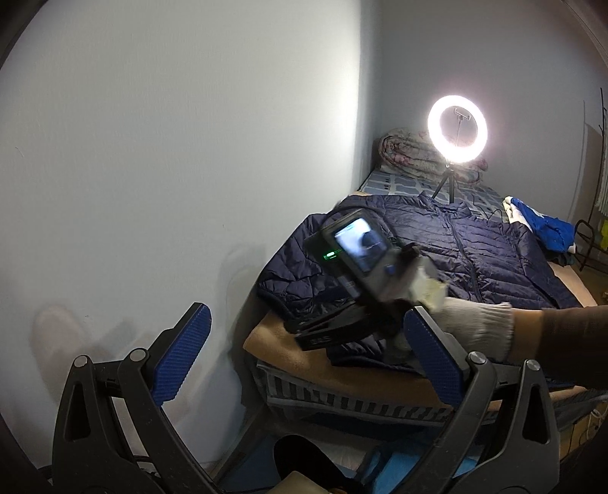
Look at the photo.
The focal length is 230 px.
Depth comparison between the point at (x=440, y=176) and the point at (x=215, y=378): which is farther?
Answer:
point at (x=440, y=176)
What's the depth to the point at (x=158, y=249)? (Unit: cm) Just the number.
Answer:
17.1
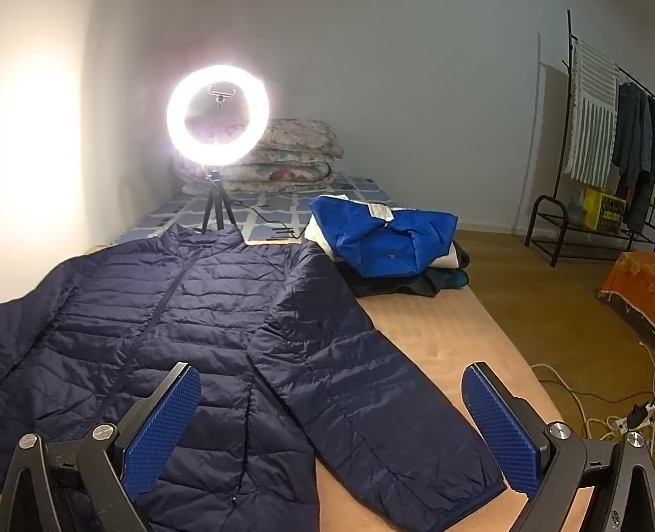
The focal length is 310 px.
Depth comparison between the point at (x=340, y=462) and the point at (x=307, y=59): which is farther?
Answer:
point at (x=307, y=59)
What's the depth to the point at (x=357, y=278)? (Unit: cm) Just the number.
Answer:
58.2
